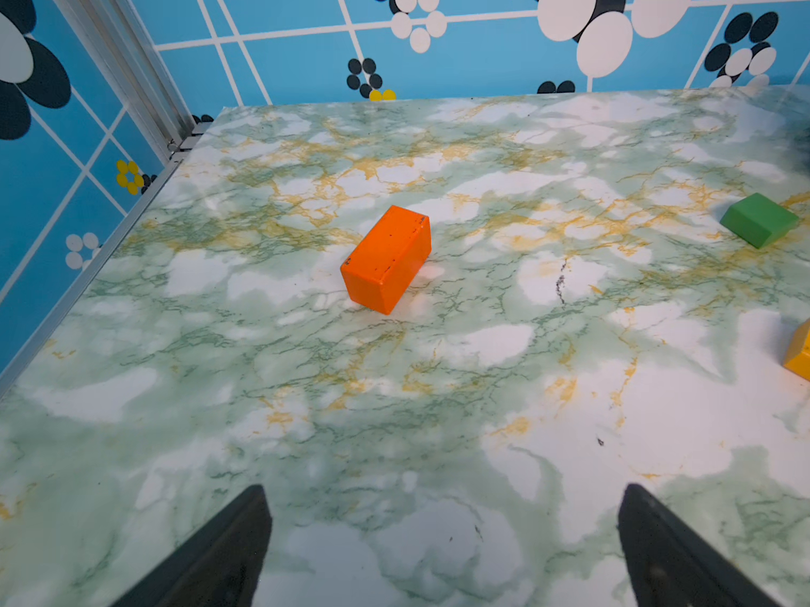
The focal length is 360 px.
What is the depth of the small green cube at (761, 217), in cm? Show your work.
Actual size ~ 3.3 cm
Edge pixels: (746, 240), (773, 201)
Apparent size = sqrt((773 - 746)**2 + (240 - 201)**2) = 47 px
Distance from the camera = focal length * actual size / apparent size = 360 * 3.3 / 47 = 25.3 cm
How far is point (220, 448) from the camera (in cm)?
18.0
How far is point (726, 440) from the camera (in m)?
0.17
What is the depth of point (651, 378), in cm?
19.4
